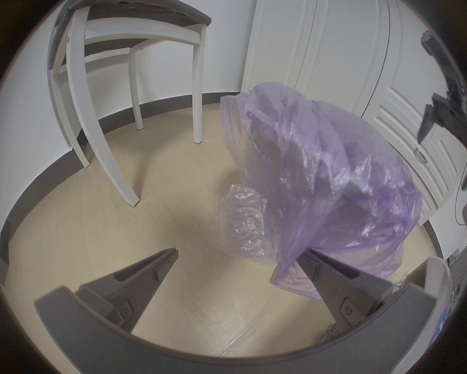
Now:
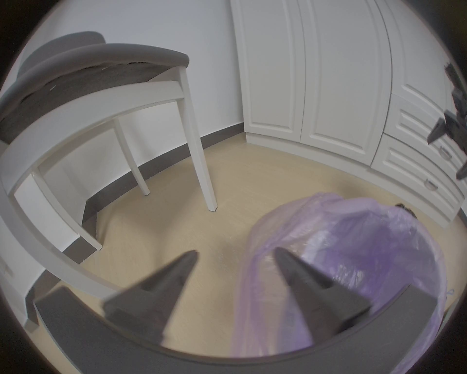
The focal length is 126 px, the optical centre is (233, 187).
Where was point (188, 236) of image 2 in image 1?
[173, 156]
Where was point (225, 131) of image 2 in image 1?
[223, 94]
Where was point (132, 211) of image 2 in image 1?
[124, 139]
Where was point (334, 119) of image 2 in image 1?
[319, 100]
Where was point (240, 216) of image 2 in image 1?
[220, 149]
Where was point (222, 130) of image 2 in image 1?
[220, 93]
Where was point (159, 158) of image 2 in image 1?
[157, 103]
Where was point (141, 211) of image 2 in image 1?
[133, 139]
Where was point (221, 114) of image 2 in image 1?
[223, 78]
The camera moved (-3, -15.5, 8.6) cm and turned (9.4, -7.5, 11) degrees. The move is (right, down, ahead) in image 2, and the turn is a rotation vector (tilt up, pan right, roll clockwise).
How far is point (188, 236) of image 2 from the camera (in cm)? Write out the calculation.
Match in image 1: (173, 156)
Lens distortion: too large to triangulate
Depth: about 36.2 cm
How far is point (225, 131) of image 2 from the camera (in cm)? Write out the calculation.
Match in image 1: (223, 94)
Lens distortion: too large to triangulate
Depth: about 97.9 cm
